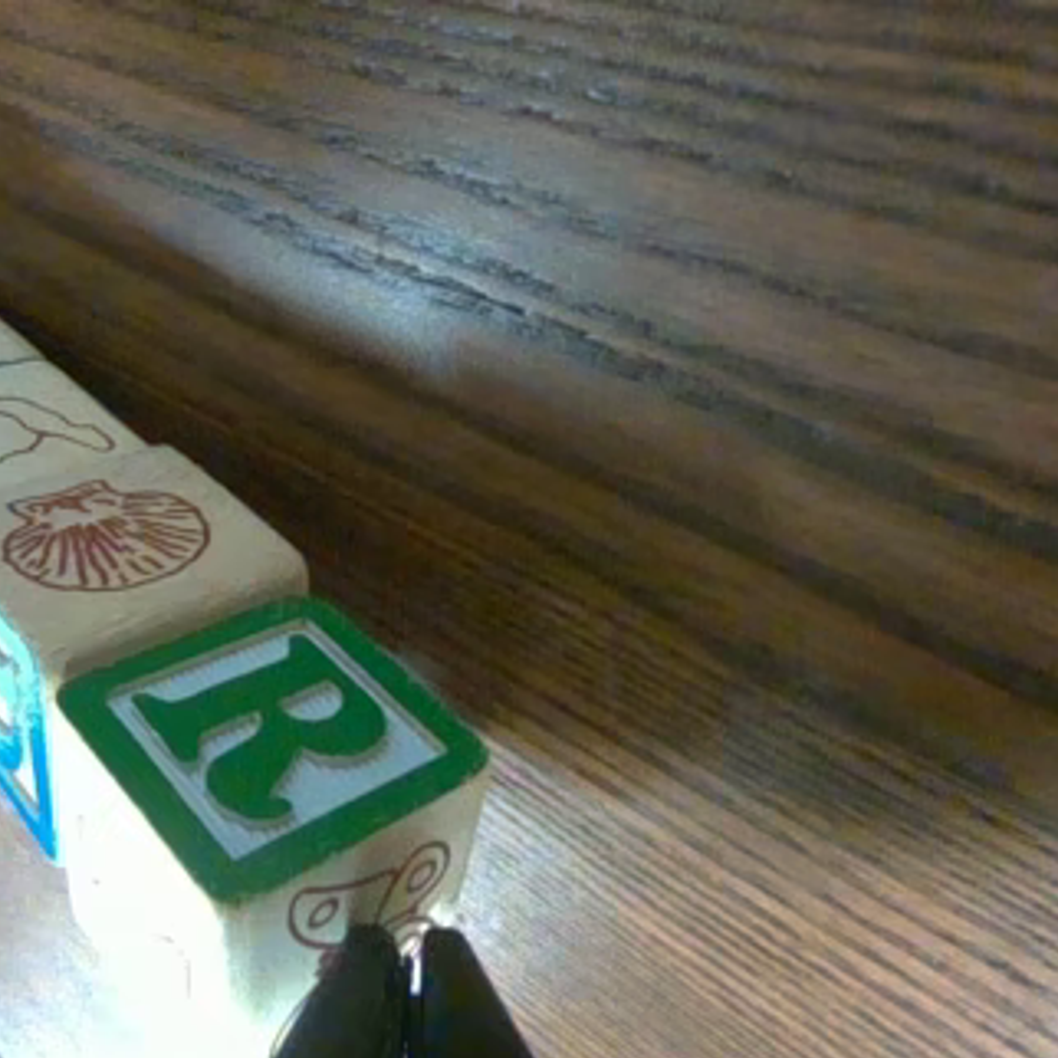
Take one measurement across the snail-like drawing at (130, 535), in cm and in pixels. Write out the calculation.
Real size ≈ 2.0 cm
Opposite edges: (11, 535), (208, 535)
Size in the image = 208 - 11 = 197 px
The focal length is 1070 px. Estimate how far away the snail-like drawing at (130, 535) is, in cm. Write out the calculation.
Distance from the camera = focal length × real size / size in the image = 1070 × 2.0 / 197 = 10.9 cm
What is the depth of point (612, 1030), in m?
0.120
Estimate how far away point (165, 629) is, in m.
0.102
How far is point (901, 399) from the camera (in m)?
0.073
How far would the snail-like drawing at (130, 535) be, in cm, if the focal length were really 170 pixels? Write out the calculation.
Distance from the camera = focal length × real size / size in the image = 170 × 2.0 / 197 = 1.7 cm
